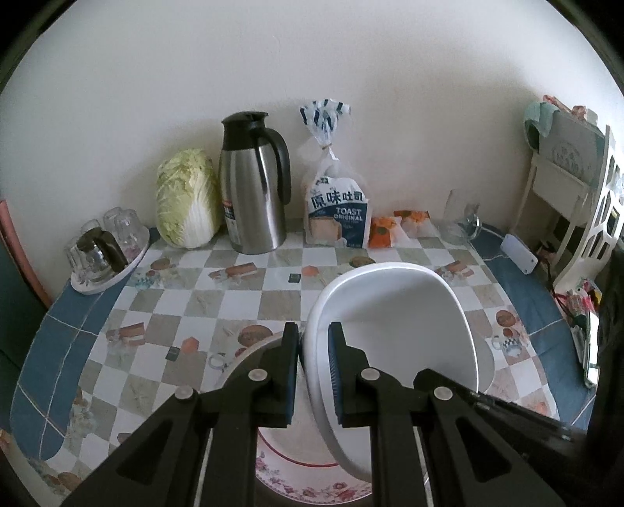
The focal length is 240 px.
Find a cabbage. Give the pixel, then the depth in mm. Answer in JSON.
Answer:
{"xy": [187, 199], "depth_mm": 400}

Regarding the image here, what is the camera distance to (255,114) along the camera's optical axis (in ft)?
1.10

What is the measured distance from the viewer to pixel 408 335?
14.9 cm

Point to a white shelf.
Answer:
(577, 195)

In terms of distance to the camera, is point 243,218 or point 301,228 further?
point 301,228

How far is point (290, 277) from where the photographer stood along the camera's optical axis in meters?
0.43

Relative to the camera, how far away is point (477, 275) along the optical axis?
42.6 centimetres

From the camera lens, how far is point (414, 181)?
0.52 m

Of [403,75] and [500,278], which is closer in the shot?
[403,75]

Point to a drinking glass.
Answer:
(460,218)

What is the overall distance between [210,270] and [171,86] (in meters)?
0.44

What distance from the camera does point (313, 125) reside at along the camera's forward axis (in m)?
0.40

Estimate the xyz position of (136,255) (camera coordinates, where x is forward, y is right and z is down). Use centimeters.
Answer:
(46.2, -41.6, -3.0)

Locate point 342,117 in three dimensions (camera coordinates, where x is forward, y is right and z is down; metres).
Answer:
(0.426, 0.066, -0.315)

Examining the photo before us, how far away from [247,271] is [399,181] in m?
0.41

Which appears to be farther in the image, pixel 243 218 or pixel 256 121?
pixel 243 218

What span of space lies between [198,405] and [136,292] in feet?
1.51

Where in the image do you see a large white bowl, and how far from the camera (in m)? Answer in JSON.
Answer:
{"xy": [398, 324], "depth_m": 0.152}

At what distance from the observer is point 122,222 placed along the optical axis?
0.46 m

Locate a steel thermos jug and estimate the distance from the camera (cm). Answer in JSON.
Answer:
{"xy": [254, 183], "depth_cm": 40.5}

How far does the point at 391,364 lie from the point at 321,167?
0.38 meters

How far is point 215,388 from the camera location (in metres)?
0.27
